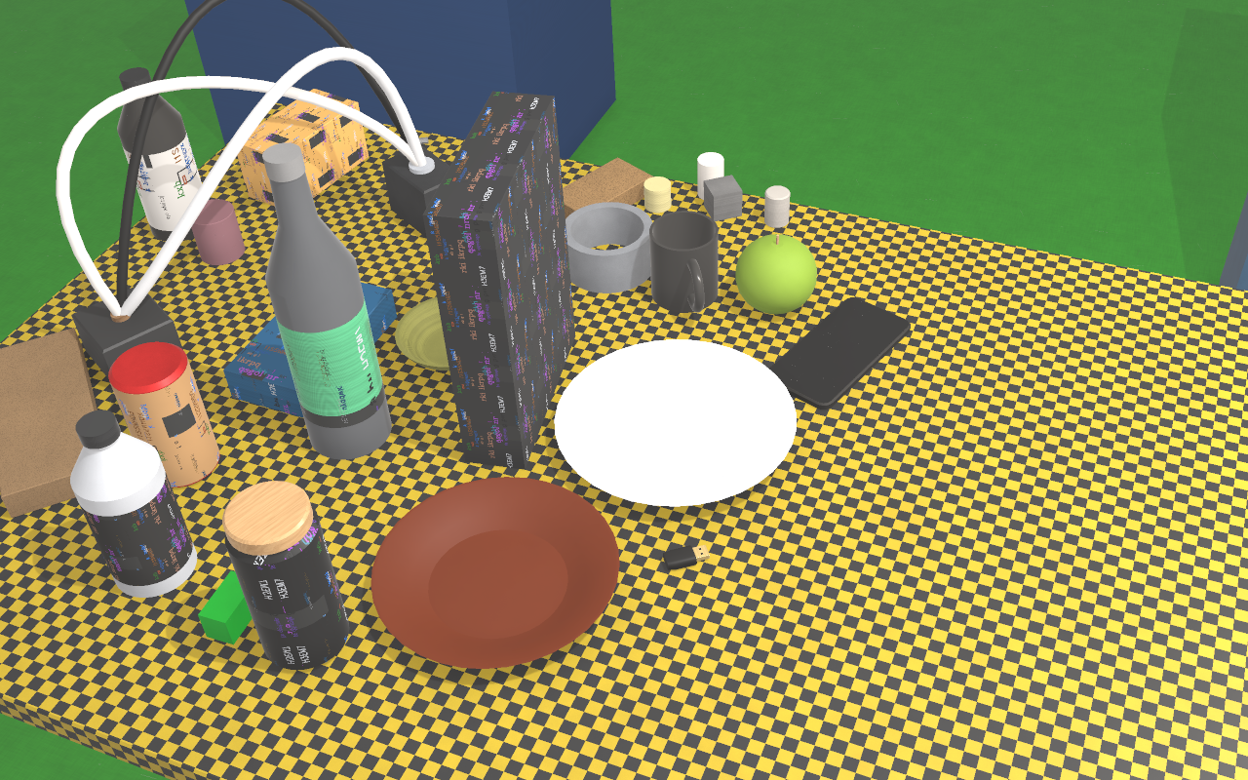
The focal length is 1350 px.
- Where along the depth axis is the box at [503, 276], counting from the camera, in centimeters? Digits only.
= 107
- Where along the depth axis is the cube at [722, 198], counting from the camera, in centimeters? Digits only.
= 146
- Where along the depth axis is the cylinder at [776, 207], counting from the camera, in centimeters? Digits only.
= 144
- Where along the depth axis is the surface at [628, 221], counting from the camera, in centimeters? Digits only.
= 143
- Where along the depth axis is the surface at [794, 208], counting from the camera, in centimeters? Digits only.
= 149
